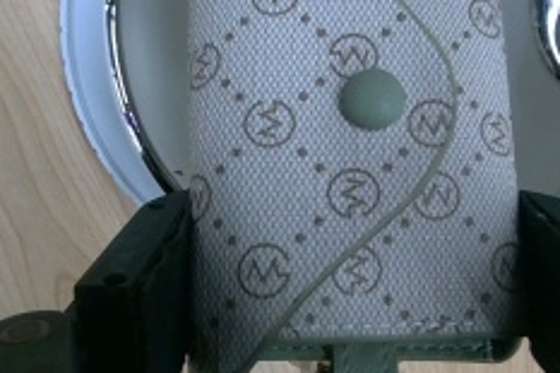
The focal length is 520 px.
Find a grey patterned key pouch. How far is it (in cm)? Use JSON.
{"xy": [356, 184], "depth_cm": 8.4}
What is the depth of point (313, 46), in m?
0.087
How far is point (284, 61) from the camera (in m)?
0.086
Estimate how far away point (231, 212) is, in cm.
8.3
